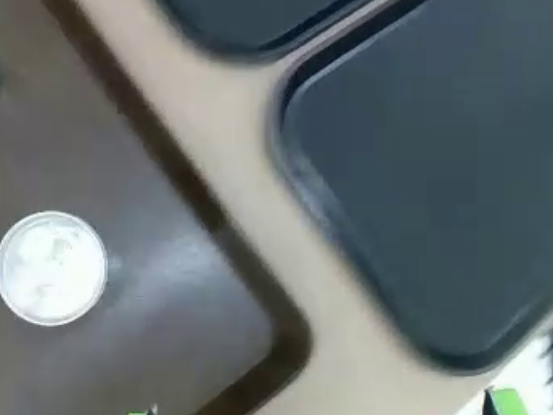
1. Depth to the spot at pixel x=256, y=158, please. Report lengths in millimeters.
approx. 396 millimeters
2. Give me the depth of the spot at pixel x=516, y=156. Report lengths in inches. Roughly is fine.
approx. 17 inches
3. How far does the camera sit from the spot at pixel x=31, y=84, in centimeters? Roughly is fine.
approx. 37 centimeters
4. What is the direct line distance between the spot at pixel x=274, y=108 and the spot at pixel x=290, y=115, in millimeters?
approx. 12 millimeters
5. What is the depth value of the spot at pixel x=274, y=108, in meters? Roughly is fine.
approx. 0.40 meters
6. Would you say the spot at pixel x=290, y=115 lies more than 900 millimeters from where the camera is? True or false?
false
